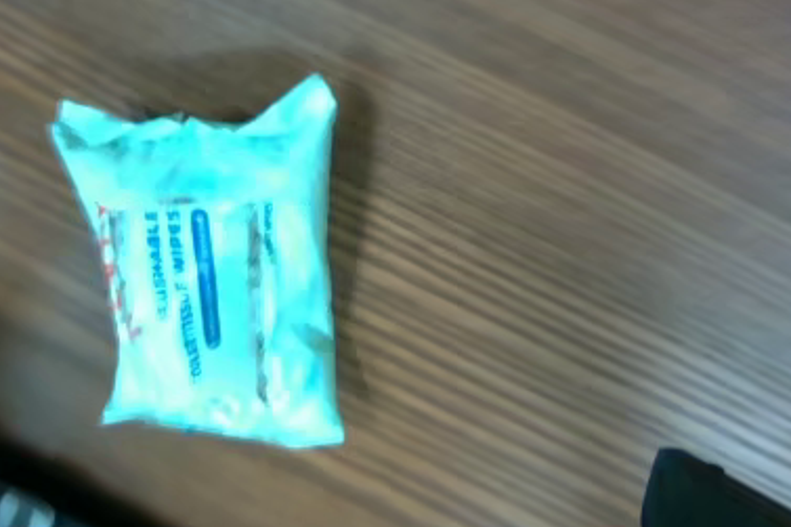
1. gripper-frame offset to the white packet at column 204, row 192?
left 0.03 meters; up 0.00 meters; forward 0.10 meters
